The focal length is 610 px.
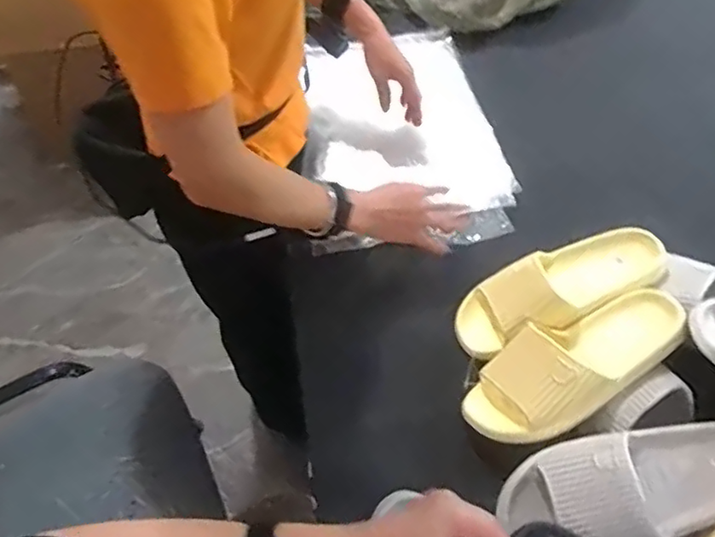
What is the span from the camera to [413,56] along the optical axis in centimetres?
102.2

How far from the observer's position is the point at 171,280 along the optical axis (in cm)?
189.8

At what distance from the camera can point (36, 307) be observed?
187.2 centimetres

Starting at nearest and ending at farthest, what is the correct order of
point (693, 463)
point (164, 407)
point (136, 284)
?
point (693, 463) < point (164, 407) < point (136, 284)

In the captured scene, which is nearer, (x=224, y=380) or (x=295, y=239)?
(x=295, y=239)

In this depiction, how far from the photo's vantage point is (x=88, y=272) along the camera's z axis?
6.393 feet

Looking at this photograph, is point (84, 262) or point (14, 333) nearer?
point (14, 333)

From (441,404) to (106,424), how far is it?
25.18 inches

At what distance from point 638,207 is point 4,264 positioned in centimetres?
196.5

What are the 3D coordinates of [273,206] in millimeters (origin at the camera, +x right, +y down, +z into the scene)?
(-91, -67, 662)

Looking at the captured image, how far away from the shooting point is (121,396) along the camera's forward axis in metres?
1.07

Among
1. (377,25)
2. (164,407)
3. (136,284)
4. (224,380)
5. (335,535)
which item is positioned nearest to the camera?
(335,535)

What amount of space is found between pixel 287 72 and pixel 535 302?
396mm

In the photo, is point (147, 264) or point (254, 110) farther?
point (147, 264)

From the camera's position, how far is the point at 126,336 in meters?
1.82

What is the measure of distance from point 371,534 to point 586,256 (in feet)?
1.51

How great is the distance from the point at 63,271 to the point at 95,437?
42.85 inches

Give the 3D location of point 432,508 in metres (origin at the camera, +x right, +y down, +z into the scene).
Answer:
(0.053, 0.169, 0.430)

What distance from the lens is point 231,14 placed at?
56.9 cm

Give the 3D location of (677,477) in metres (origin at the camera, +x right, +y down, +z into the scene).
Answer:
(0.306, 0.200, 0.580)

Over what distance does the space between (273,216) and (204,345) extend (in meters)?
1.14

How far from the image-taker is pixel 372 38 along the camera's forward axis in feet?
2.71

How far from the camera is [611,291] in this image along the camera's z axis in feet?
2.36
